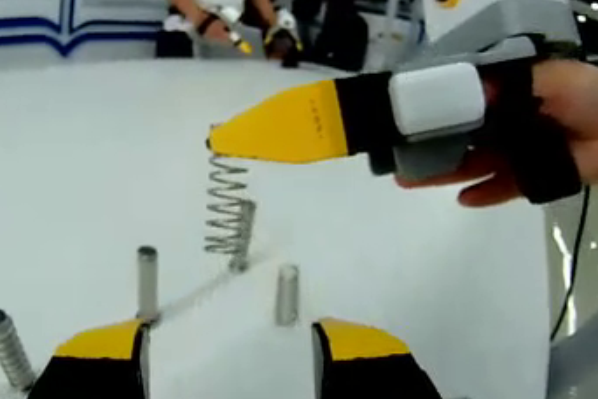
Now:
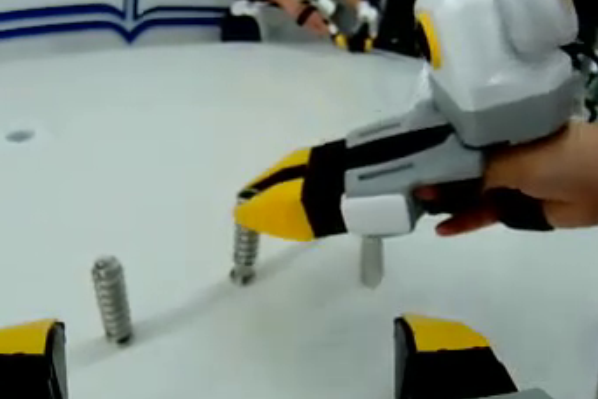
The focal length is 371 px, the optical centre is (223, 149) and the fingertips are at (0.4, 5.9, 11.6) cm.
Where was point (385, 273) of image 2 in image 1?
[301, 310]
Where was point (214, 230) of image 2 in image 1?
[119, 269]
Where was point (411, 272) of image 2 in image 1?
[333, 301]
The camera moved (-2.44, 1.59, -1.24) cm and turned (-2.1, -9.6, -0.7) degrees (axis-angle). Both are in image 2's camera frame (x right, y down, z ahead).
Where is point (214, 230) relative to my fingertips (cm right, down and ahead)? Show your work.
Match in image 1: (119, 269)
Lens distortion: too large to triangulate
Depth ~ 29.0 cm
Right of the camera = (x - centre x) * depth / focal length = (214 - 223) * 29.0 / 371 = -0.7 cm
Down from the camera = (y - centre y) * depth / focal length = (230 - 149) * 29.0 / 371 = 6.3 cm
Offset = (right, down, depth) - fingertips = (-0.7, 6.3, 29.0) - (0.4, 5.9, 11.6) = (-1.1, 0.4, 17.4) cm
Between the fingers? no
